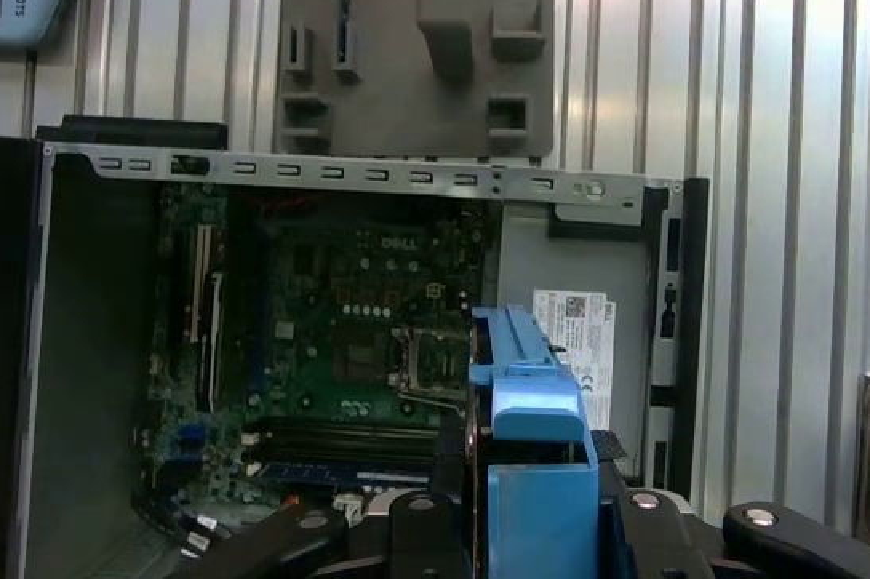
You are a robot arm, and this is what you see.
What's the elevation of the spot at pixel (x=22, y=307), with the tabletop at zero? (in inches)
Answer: 6.8
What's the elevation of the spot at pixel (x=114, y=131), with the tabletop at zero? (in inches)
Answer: 5.8
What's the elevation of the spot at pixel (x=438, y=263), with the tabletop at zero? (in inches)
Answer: 0.9
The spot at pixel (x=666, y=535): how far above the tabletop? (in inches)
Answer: 15.2
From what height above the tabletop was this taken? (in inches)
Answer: 19.3
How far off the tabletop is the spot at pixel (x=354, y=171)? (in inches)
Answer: 6.9
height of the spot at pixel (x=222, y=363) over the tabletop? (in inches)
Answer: 3.4
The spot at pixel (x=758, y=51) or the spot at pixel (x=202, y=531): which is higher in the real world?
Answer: spot at pixel (x=202, y=531)
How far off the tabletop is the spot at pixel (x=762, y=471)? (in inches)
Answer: 0.0
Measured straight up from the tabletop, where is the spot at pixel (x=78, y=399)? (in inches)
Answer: 4.7
